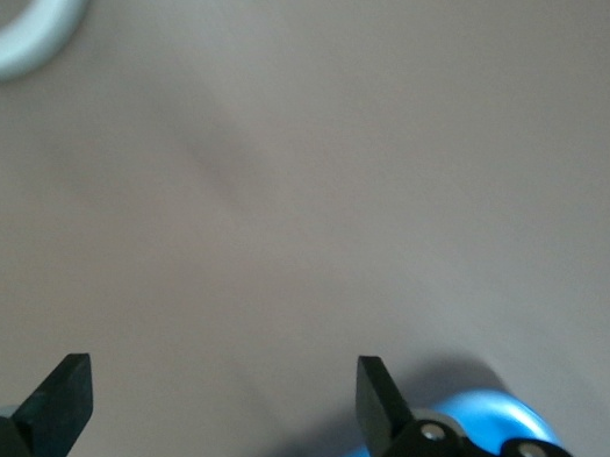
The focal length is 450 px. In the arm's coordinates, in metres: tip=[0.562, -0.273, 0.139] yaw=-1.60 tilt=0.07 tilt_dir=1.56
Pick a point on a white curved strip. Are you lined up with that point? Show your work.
White curved strip: at (14, 50)
Going straight down, the gripper lands at: (252, 281)
Gap right in the picture ~ -0.149 m
Gap up in the picture ~ 0.155 m
Picture right, in the arm's axes = (cos(yaw), sin(yaw)) = (cos(-1.60), sin(-1.60)) = (-0.029, -1.000)
Picture up, in the arm's axes = (-sin(yaw), cos(yaw)) = (1.000, -0.029)
Move = gap right * picture right + gap up * picture up = -0.149 * (-0.029, -1.000) + 0.155 * (1.000, -0.029) = (0.159, 0.145) m
Goal = tip + move = (0.562, -0.273) + (0.159, 0.145) = (0.721, -0.128) m
Length of the move = sqrt(0.159**2 + 0.145**2) = 0.215 m
Lined up (within 0.02 m)? 0.215 >= 0.02, so no
